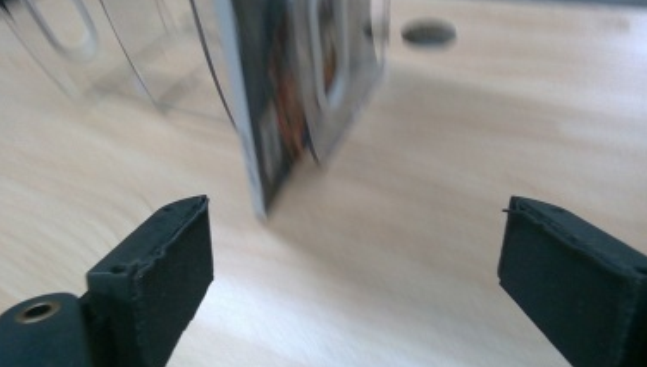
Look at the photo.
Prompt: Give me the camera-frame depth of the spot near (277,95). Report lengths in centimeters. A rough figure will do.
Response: about 19 cm

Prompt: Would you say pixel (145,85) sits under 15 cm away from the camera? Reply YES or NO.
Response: NO

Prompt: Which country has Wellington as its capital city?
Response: Wellington is the capital city of New Zealand.

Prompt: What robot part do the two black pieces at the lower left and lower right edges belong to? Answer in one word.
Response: Gripper

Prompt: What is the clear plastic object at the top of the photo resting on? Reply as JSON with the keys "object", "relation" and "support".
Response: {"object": "clear plastic object", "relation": "on", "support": "pale wooden surface"}

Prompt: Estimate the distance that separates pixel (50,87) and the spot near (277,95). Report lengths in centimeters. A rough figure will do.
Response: about 31 cm

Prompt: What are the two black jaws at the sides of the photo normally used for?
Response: They are normally used for grasping and holding objects.

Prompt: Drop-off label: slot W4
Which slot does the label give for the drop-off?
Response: The label gives slot W4.

